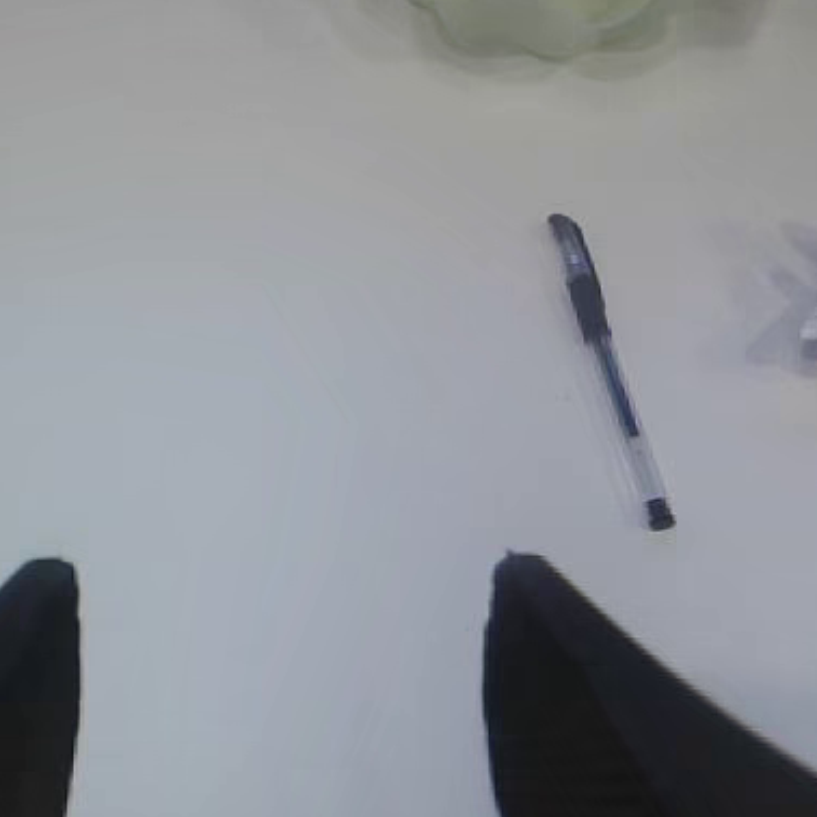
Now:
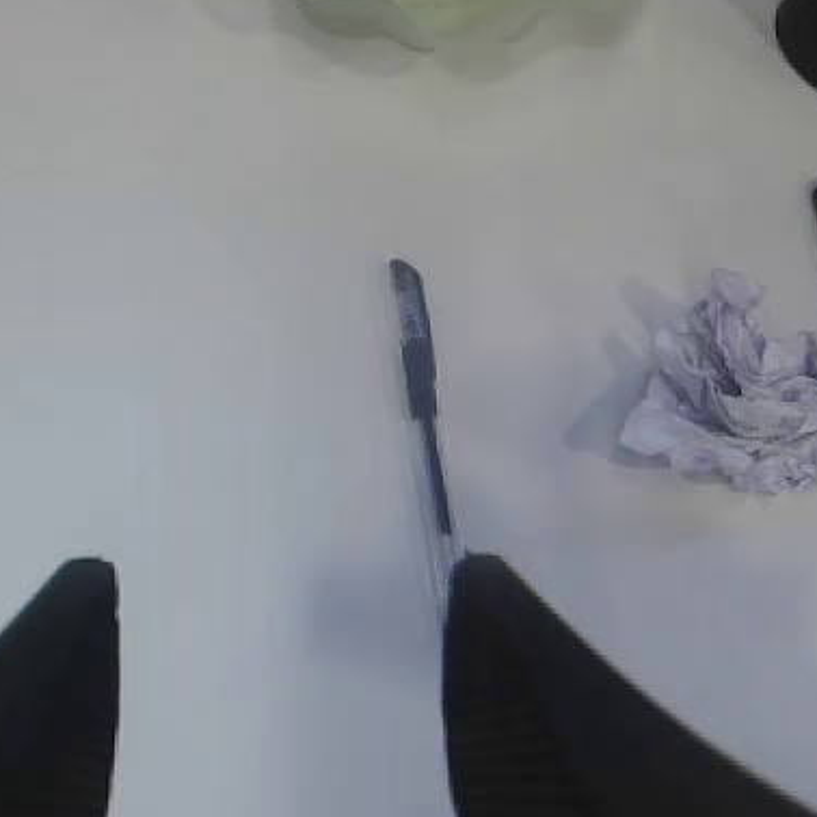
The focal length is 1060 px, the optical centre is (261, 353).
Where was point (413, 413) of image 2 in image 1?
[586, 338]
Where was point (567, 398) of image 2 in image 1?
[740, 322]
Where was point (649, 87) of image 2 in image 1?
[782, 73]
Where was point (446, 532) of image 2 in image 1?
[633, 435]
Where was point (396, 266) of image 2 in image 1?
[555, 220]
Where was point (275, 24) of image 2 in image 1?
[421, 53]
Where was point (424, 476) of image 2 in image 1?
[603, 391]
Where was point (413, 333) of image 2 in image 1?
[578, 272]
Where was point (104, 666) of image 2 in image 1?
on the gripper
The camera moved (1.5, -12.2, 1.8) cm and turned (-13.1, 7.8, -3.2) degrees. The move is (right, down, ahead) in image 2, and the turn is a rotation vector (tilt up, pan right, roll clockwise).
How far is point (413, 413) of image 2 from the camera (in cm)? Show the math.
Match in image 1: (586, 338)
Lens distortion: small
With the camera's turn undone = (586, 338) rotated by (13.1, -7.8, 3.2) degrees = (447, 109)
Disparity in y = 109 − 413 = -304 px
Pixels from centre = 109 − 353 = -244 px
Depth = (focal length × move down − pixels from centre × move ahead) / disparity = (1060 × (-12.2) − (-244) × 1.8) / (-304) = (-12932 − (-439.2)) / (-304) = -12492.8 / (-304) = 41.1 cm
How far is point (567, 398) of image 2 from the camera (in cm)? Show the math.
Match in image 1: (740, 322)
Lens distortion: small
With the camera's turn undone = (740, 322) rotated by (13.1, -7.8, 3.2) degrees = (594, 104)
Disparity in y = 104 − 398 = -294 px
Pixels from centre = 104 − 353 = -249 px
Depth = (focal length × move down − pixels from centre × move ahead) / disparity = (1060 × (-12.2) − (-249) × 1.8) / (-294) = (-12932 − (-448.2)) / (-294) = -12483.8 / (-294) = 42.5 cm
